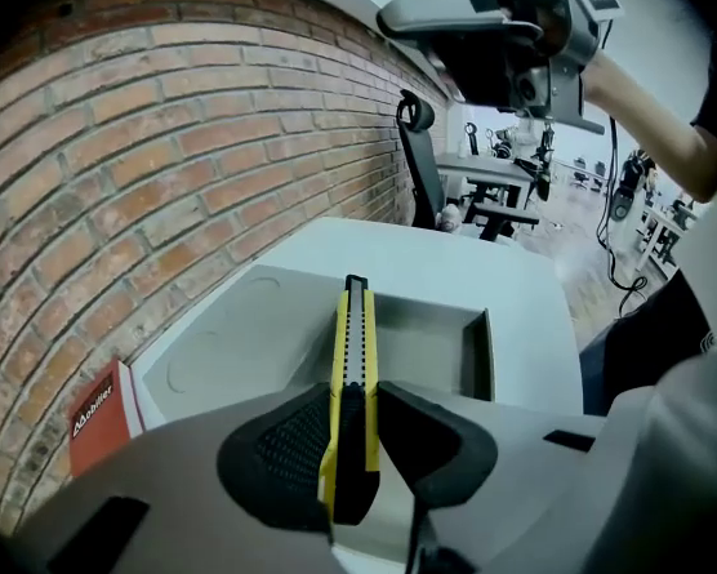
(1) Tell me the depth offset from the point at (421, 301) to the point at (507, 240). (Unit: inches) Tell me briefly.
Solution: Close to 20.6 inches.
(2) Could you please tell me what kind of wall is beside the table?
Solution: A brick wall.
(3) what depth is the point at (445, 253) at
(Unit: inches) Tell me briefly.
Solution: Depth: 13.6 inches.
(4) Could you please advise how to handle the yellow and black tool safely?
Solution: Grip the body, avoiding any blade.
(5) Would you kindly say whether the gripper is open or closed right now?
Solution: The gripper's jaws are closed around a yellow and black object.
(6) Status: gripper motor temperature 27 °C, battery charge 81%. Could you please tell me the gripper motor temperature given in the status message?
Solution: The gripper motor temperature is 27 °C.
